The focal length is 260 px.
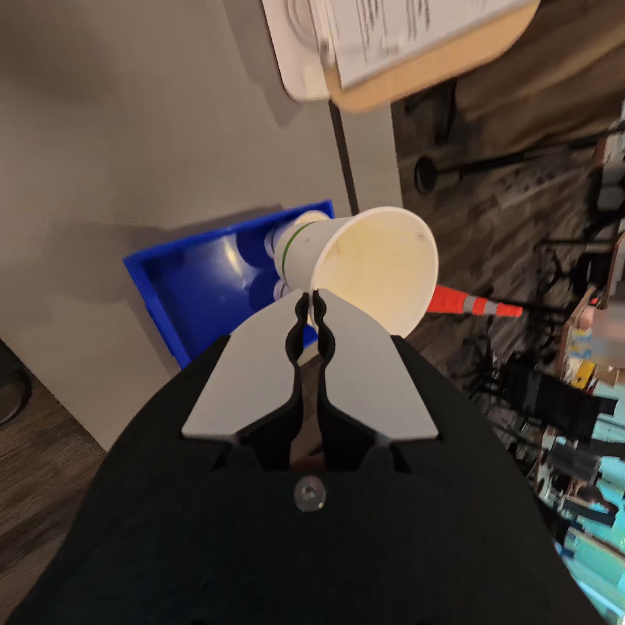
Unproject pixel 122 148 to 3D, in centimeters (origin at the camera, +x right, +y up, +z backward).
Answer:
(-24.0, 20.7, -33.2)

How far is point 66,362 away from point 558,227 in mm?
5456

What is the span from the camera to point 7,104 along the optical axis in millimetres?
272

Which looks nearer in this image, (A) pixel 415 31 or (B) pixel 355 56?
(A) pixel 415 31

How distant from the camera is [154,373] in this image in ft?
1.319

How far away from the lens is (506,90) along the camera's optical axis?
127.0 centimetres

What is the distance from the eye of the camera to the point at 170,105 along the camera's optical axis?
352 mm

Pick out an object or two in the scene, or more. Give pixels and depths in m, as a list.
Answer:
- single cup (358, 260): 0.186 m

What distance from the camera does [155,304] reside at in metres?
0.341

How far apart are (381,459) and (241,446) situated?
0.104 ft

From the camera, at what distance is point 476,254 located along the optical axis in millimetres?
2519

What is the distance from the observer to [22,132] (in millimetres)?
282

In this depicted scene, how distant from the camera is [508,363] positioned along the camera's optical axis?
2423mm

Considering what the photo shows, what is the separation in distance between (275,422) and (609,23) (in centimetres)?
179.0

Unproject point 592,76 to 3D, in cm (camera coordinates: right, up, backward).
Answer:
(117.6, 98.9, -110.1)

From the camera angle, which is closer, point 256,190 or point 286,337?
point 286,337

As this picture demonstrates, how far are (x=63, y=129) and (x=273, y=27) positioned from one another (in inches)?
13.41

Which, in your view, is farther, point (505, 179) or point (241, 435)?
point (505, 179)
